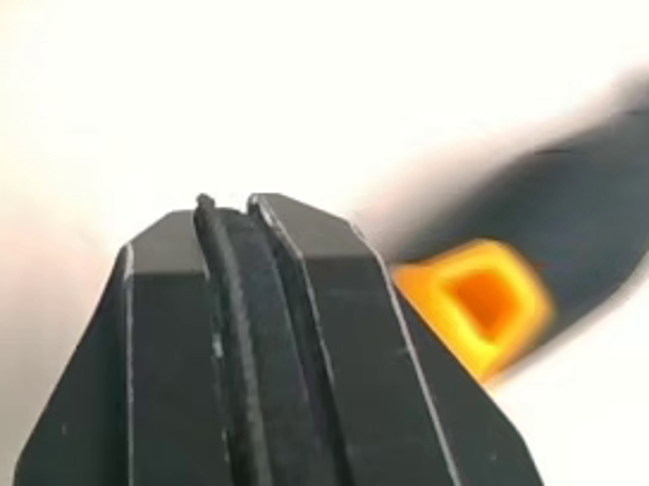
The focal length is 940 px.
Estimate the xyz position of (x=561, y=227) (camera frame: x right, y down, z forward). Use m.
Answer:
(0.033, -0.003, 0.143)

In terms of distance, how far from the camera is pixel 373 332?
0.07 m

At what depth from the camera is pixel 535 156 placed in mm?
154

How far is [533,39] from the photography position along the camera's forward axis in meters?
0.18

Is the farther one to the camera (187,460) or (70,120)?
(70,120)

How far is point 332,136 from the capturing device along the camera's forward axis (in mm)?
161

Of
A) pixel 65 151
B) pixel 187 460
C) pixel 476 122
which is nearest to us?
pixel 187 460

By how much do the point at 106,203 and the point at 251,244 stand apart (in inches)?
2.77

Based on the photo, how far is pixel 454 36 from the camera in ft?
0.58

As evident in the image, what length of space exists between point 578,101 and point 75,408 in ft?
0.45

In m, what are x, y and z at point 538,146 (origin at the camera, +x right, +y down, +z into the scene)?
(0.037, -0.018, 0.175)

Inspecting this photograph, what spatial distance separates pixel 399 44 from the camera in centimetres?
17.1

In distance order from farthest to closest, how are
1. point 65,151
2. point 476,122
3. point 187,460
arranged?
point 476,122, point 65,151, point 187,460

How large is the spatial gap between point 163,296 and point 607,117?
13.1 cm

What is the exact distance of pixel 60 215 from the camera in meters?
0.14

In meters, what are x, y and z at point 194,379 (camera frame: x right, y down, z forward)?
(-0.009, 0.009, 0.065)

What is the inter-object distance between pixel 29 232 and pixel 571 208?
3.17 inches

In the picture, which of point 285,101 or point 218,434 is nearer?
point 218,434

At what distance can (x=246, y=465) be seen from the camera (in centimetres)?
6.2

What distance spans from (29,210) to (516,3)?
101mm

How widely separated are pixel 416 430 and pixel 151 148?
0.09 metres

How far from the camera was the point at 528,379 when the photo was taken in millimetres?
160

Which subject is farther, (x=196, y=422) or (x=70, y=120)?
(x=70, y=120)
